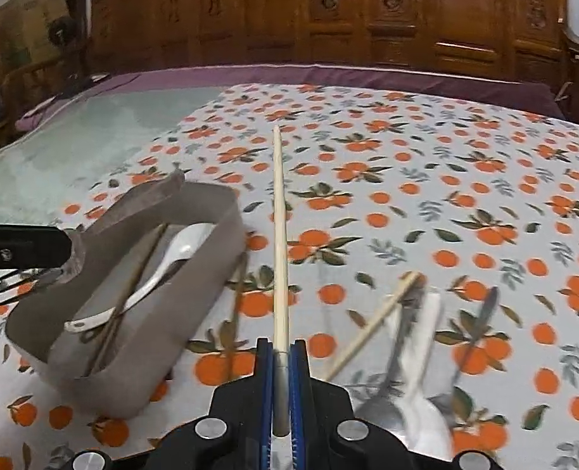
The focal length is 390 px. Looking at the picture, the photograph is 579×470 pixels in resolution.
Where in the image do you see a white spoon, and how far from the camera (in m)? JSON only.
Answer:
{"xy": [426, 355], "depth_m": 0.244}

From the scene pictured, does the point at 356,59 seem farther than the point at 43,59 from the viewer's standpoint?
No

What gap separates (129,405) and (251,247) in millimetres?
181

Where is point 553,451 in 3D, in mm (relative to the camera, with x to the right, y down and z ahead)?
(165, 130, 172)

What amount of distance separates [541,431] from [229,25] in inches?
62.78

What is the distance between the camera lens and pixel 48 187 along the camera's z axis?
53.5cm

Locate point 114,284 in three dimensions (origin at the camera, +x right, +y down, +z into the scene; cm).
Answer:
(-16.0, 4.4, 33.2)

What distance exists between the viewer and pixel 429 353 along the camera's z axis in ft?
0.810

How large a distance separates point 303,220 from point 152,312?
0.189 meters

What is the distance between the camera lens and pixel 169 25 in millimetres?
1500

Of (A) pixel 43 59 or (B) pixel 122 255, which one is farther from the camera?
(A) pixel 43 59

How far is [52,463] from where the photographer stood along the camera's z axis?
0.196 meters

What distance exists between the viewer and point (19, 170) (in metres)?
0.624

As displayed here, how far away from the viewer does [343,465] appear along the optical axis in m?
0.071

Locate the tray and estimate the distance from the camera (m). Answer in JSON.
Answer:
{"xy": [169, 336], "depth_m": 0.253}

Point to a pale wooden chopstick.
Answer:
(278,222)

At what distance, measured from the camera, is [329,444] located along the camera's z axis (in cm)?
7.6

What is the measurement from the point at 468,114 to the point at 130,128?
595 millimetres

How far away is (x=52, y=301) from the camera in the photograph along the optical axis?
28.1cm

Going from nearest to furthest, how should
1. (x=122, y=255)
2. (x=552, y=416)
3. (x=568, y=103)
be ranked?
(x=552, y=416) < (x=122, y=255) < (x=568, y=103)
